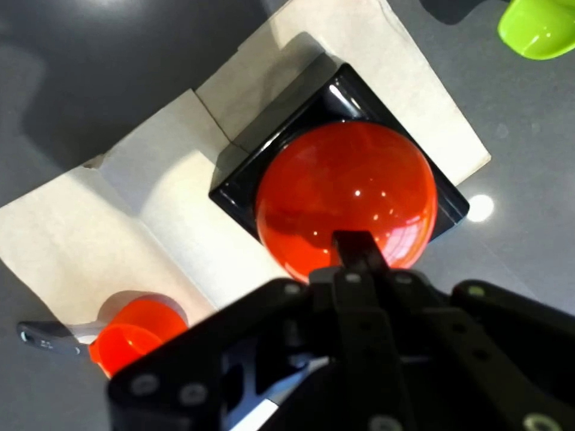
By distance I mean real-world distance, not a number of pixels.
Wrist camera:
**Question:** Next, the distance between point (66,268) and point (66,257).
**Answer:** 0.01 meters

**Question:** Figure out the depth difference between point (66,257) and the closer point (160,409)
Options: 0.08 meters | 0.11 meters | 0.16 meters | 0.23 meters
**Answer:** 0.23 meters

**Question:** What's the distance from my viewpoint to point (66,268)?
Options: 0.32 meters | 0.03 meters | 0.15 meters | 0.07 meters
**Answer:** 0.32 meters

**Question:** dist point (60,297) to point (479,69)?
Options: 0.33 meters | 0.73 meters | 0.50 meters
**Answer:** 0.33 meters

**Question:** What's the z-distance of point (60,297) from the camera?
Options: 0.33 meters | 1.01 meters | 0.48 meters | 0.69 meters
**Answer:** 0.33 meters

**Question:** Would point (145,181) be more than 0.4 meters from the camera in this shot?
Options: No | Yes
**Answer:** No

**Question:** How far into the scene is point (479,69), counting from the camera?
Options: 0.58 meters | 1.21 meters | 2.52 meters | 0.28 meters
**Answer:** 0.28 meters

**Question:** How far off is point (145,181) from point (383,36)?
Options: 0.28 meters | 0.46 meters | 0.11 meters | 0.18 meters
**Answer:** 0.18 meters

